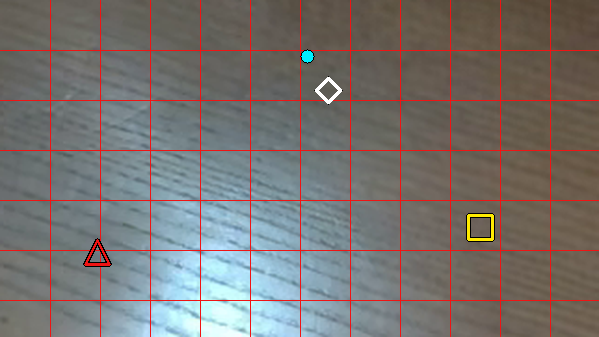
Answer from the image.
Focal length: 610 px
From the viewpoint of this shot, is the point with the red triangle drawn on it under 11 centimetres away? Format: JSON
{"result": false}

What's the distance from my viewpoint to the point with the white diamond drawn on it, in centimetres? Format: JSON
{"result_cm": 19}

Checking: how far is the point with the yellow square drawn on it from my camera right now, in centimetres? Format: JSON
{"result_cm": 21}

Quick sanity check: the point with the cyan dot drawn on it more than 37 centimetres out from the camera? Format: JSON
{"result": false}

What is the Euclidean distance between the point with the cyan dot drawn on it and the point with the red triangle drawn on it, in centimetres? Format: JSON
{"result_cm": 10}

